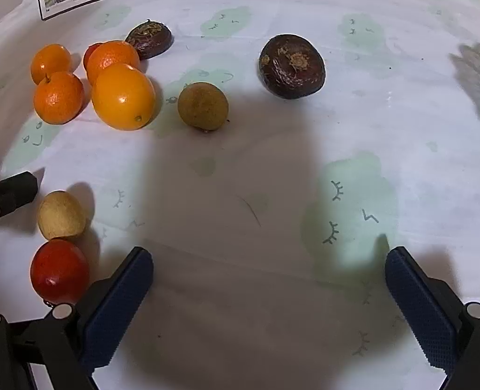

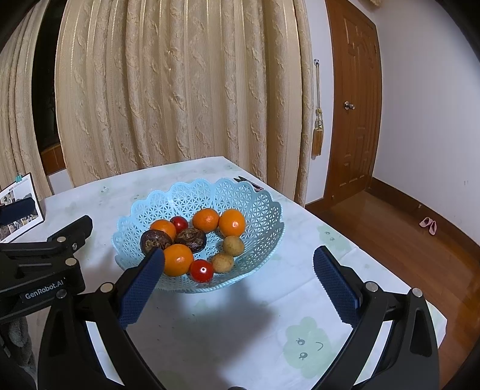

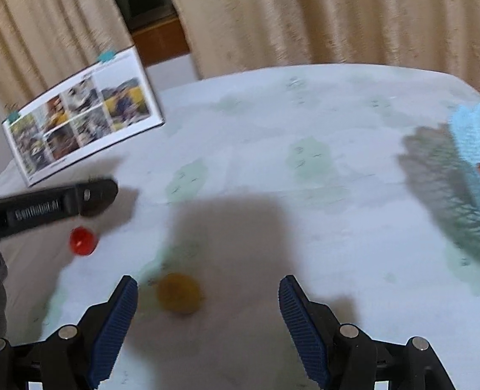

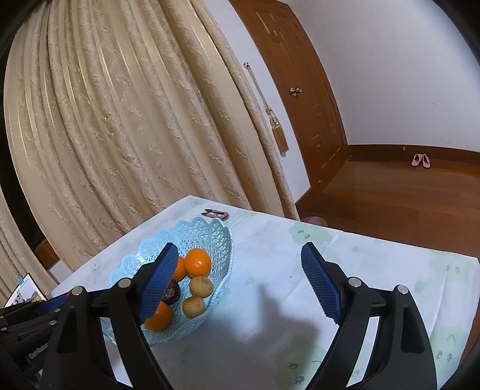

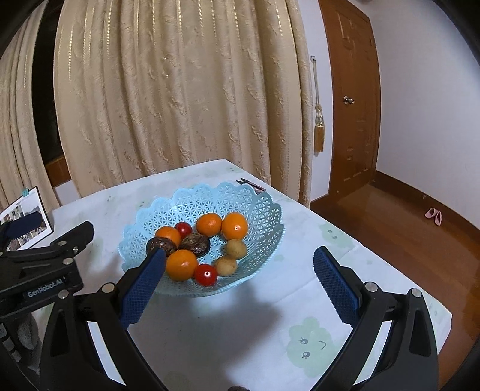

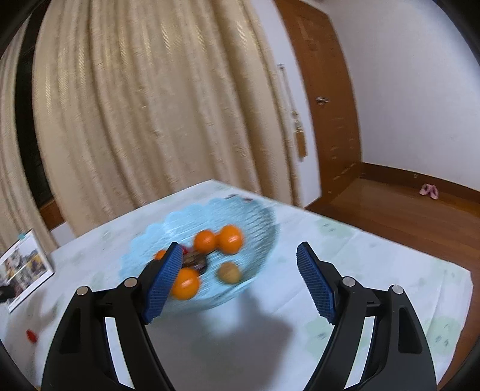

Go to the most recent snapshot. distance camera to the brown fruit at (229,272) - 20 cm
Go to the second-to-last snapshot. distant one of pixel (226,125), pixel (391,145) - pixel (391,145)
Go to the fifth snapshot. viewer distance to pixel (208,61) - 64 cm
